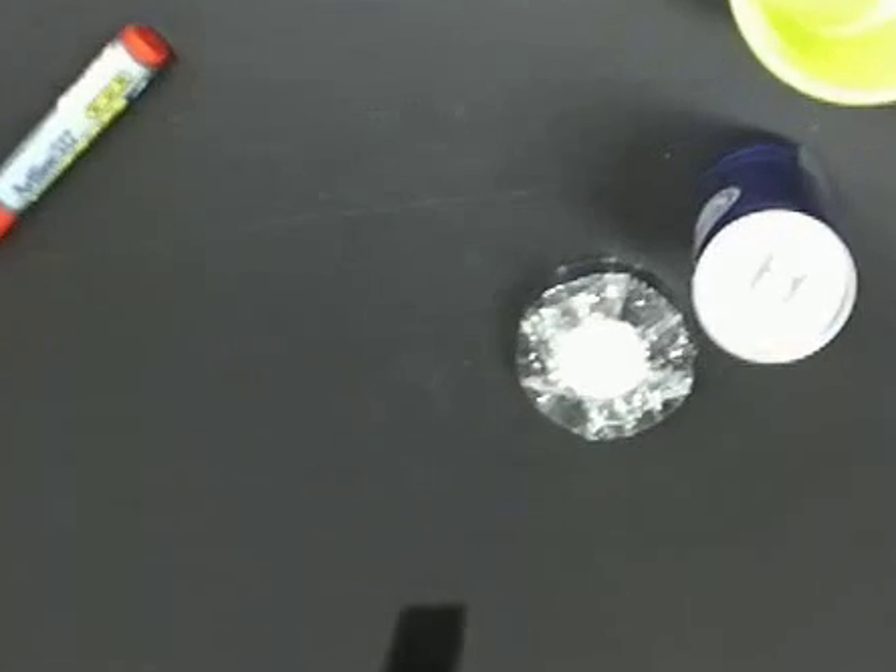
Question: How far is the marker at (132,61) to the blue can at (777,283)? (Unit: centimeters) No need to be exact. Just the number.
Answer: 26

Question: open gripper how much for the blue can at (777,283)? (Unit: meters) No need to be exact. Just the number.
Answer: 0.05

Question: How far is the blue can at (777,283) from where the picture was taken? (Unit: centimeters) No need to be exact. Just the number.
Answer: 48

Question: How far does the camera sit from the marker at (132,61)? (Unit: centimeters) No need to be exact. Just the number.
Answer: 55

